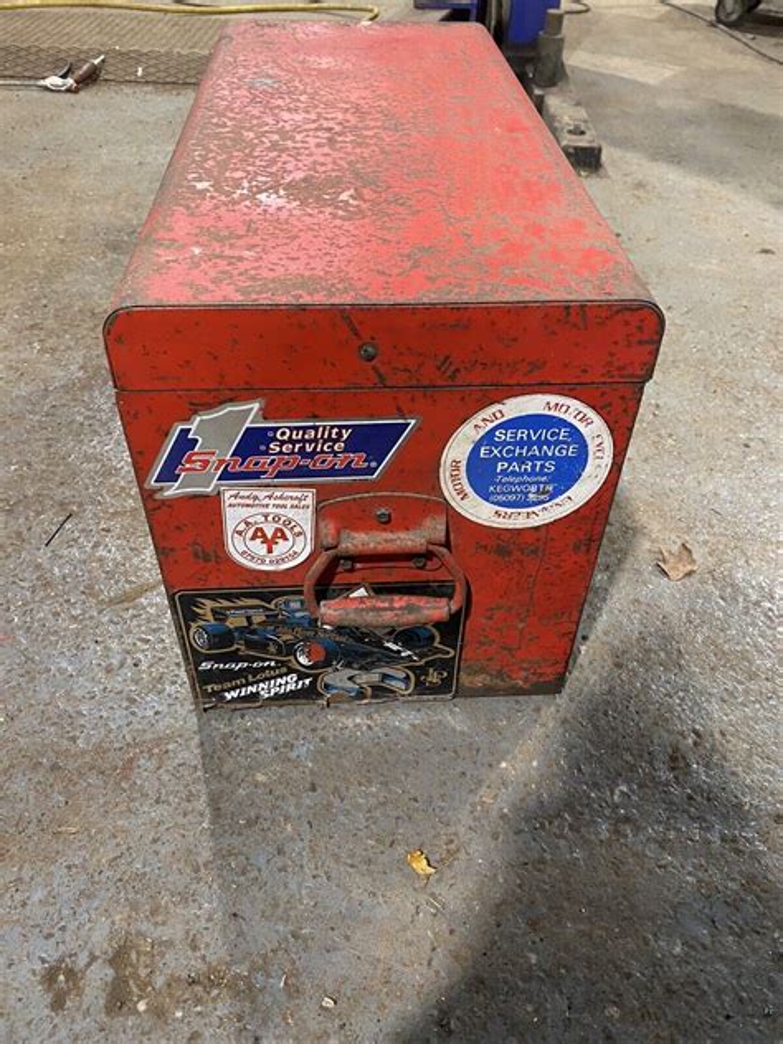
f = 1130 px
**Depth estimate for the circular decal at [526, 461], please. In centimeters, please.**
74.4 cm

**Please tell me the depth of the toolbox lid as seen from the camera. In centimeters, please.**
80.9 cm

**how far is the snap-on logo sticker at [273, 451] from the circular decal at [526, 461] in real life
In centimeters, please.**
16.6 cm

